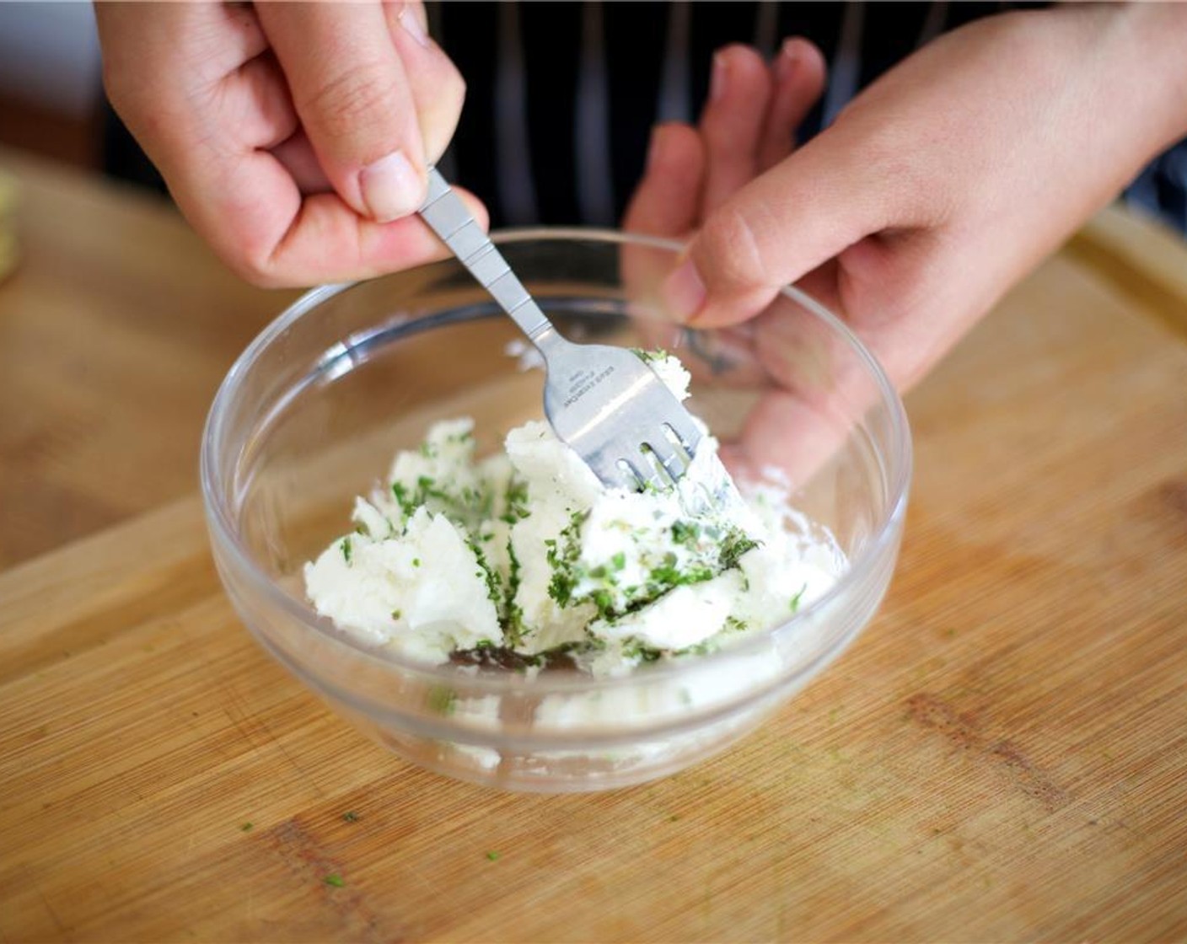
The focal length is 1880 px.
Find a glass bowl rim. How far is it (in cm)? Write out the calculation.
Location: (514, 678)
Edge pixels: (206, 488), (906, 494)
Apparent size = √((906 − 206)² + (494 − 488)²) = 700 px
Actual size ≈ 14.3 cm
Depth = focal length × actual size / apparent size = 1880 × 14.3 / 700 = 38.4 cm
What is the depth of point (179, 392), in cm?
52.6
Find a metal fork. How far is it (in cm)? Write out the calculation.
Location: (579, 374)
Edge pixels: (427, 196), (674, 481)
Apparent size = √((674 − 427)² + (481 − 196)²) = 377 px
Actual size ≈ 8.1 cm
Depth = focal length × actual size / apparent size = 1880 × 8.1 / 377 = 40.4 cm
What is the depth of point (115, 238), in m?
0.583
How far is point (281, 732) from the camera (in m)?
0.405
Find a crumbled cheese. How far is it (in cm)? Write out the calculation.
Location: (566, 554)
Edge pixels: (310, 563), (841, 558)
Apparent size = √((841 − 310)² + (563 − 558)²) = 531 px
Actual size ≈ 11.0 cm
Depth = focal length × actual size / apparent size = 1880 × 11.0 / 531 = 38.9 cm
